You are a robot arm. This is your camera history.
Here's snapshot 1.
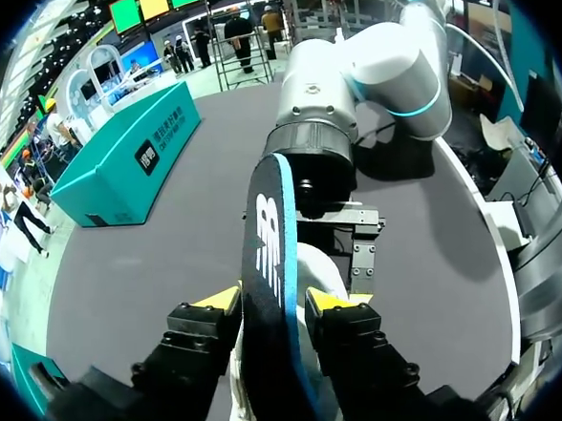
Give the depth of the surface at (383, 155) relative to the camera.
13.0 inches
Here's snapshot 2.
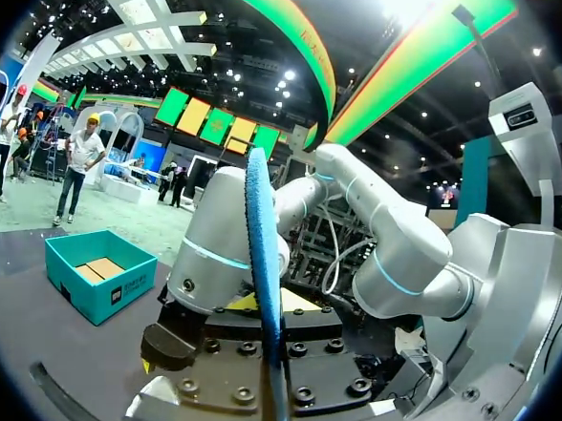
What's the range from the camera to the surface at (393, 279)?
10.4 inches
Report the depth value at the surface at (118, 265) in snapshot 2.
25.6 inches
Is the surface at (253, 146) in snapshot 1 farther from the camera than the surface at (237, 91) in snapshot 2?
no
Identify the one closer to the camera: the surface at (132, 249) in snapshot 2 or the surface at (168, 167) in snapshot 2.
the surface at (132, 249) in snapshot 2
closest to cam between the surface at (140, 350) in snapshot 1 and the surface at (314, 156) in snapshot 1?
the surface at (314, 156) in snapshot 1
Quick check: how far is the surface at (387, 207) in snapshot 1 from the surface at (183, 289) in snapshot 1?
12.0 inches
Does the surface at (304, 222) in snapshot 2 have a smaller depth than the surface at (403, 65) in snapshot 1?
no
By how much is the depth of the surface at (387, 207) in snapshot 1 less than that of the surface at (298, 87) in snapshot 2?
183.3 inches
